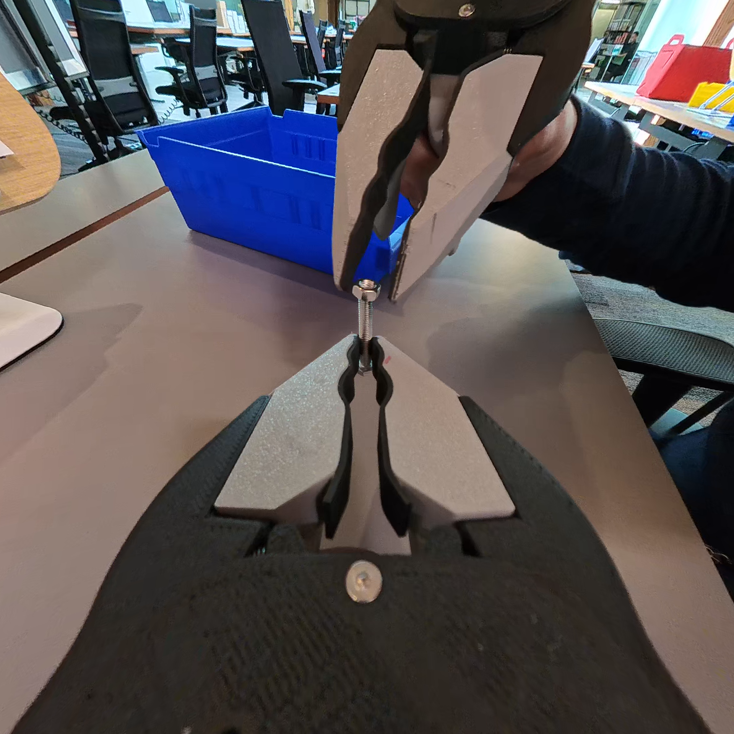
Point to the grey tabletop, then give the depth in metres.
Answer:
(198, 317), 0.282 metres

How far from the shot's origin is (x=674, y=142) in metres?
1.729

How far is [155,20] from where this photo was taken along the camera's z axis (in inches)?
177.70

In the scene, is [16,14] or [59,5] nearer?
[16,14]

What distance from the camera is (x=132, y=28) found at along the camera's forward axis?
256.2 centimetres

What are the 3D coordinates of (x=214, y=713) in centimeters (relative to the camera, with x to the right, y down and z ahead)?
(-1.9, 4.3, 3.8)

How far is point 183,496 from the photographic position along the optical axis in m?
0.067

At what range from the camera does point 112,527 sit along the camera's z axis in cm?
16.4

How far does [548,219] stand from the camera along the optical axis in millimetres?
216

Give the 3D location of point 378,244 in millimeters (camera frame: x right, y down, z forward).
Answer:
(11, -112, 282)

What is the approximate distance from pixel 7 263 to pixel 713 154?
2500mm

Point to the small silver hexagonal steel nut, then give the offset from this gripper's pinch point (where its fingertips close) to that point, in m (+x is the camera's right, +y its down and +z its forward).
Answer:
(366,293), offset (0.000, -0.014, -0.030)

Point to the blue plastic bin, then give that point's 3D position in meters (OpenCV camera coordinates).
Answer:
[246,194], at (-0.122, -0.174, 0.310)

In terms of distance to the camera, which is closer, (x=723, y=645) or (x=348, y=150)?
(x=348, y=150)

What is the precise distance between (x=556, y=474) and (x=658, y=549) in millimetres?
58

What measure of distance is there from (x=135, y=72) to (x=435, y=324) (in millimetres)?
3316

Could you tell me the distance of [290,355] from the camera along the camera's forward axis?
25.6 centimetres

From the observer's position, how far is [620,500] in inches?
7.44

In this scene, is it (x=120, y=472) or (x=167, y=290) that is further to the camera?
(x=167, y=290)

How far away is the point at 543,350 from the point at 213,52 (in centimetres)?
422.1
